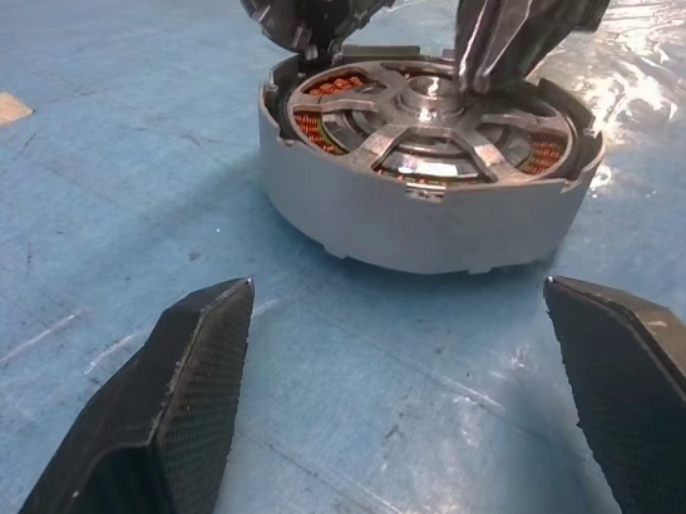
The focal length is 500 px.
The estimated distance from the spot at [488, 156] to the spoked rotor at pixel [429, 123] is 2.0 cm.
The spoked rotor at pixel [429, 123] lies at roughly 13.0 cm from the camera.
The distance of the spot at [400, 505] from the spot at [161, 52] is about 23.7 cm.
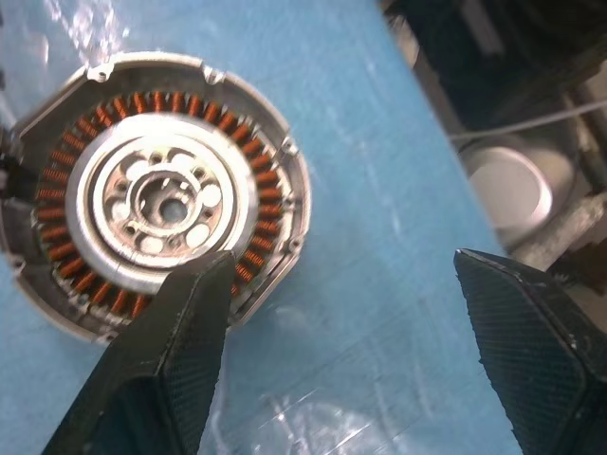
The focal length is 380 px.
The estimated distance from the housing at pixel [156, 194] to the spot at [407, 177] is 11.2 cm.
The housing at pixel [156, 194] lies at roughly 11.9 cm from the camera.
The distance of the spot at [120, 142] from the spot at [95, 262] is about 3.8 cm.
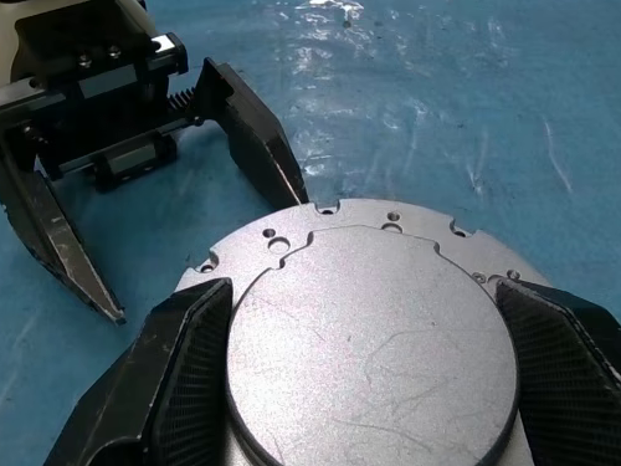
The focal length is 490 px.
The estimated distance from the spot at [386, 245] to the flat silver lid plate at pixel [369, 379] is 3.0 cm.
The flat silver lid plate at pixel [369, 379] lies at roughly 8.3 cm from the camera.
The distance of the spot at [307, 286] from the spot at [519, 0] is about 27.9 cm.
